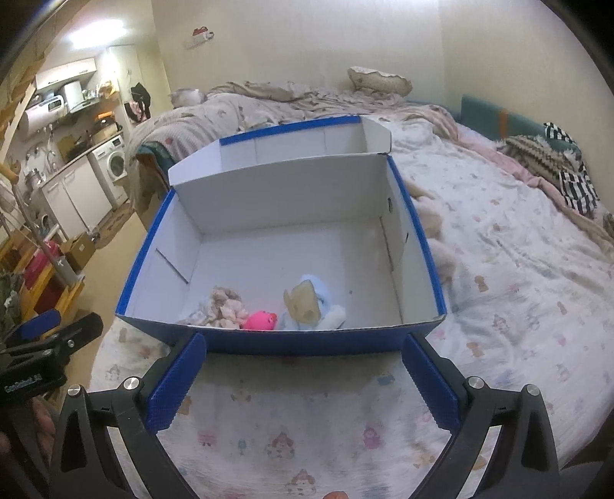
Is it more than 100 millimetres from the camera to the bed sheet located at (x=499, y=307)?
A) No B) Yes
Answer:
B) Yes
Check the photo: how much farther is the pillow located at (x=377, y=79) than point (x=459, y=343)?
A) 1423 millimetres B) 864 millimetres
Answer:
B) 864 millimetres
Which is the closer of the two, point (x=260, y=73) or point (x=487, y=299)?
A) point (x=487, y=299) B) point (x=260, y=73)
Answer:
A) point (x=487, y=299)
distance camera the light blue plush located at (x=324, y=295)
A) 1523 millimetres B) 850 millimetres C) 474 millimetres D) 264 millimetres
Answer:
D) 264 millimetres
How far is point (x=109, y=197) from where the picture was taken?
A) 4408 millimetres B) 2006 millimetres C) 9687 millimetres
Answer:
B) 2006 millimetres
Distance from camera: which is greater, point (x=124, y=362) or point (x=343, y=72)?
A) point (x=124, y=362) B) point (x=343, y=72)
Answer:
B) point (x=343, y=72)
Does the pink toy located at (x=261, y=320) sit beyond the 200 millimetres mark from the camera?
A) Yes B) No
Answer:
A) Yes
